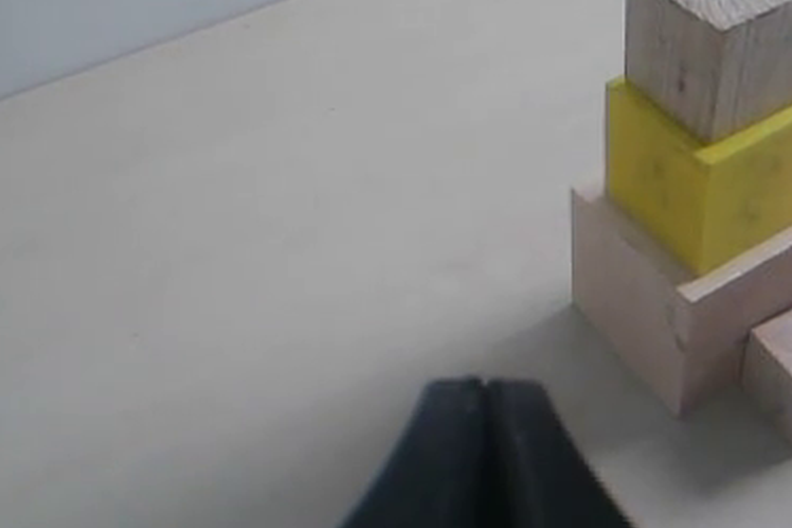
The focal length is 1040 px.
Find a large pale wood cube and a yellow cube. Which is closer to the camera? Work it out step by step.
Large pale wood cube: at (672, 323), depth ≈ 41.7 cm
Yellow cube: at (710, 200), depth ≈ 37.3 cm
Depths: 37.3 < 41.7
Closer to the camera: yellow cube
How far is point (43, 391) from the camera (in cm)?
48.3
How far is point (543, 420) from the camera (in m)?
0.105
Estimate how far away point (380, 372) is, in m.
0.480
